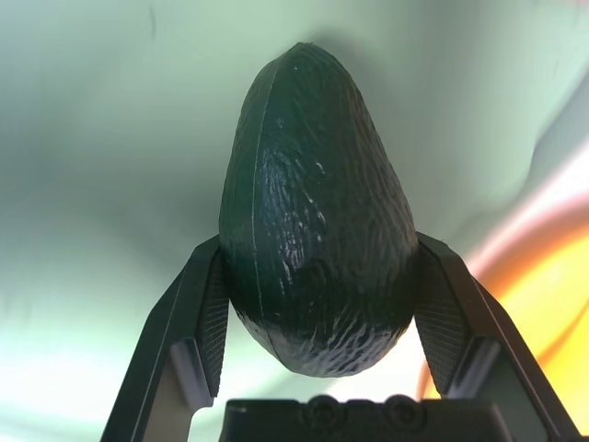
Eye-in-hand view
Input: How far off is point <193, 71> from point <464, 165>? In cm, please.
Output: It's about 10.6 centimetres.
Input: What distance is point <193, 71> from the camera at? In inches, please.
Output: Looks like 4.2 inches.
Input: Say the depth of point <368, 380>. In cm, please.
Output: Point <368, 380> sits about 17.4 centimetres away.
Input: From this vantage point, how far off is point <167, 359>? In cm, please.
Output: That's 7.9 centimetres.
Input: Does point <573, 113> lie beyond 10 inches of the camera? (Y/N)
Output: N
